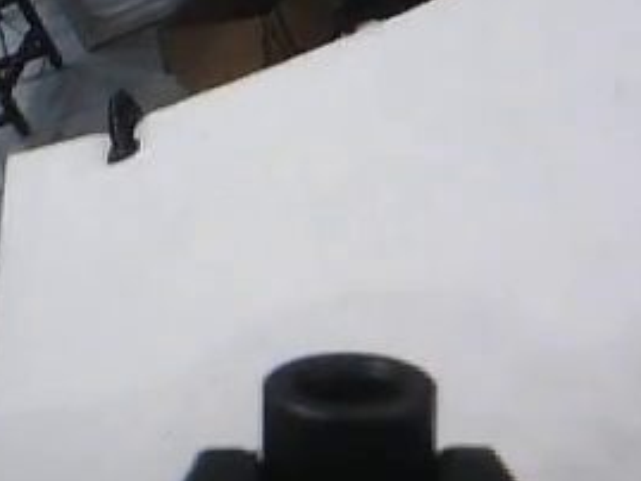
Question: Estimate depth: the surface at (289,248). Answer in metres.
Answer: About 0.591m from the camera.

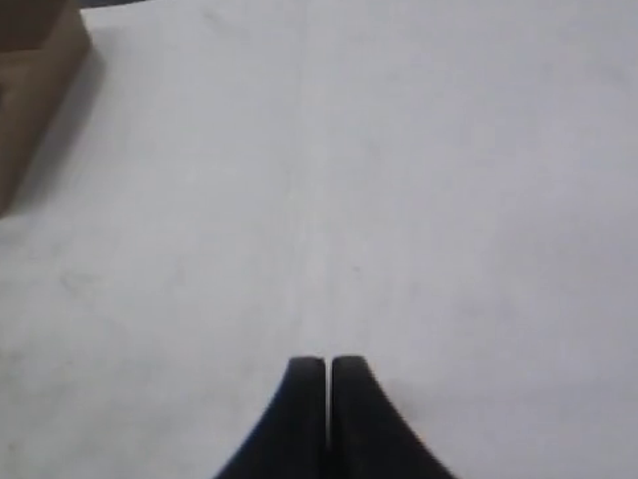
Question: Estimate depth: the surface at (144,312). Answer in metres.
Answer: About 0.273m from the camera.

